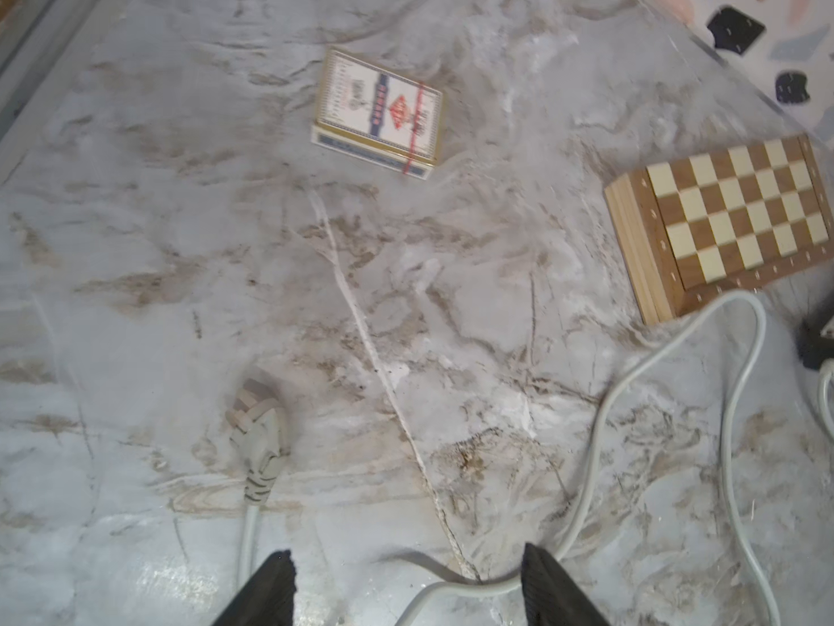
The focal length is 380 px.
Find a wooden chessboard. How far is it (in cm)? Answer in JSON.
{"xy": [722, 219], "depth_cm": 34.9}
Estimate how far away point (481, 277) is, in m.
0.305
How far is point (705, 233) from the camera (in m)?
0.341
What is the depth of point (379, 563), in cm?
26.1
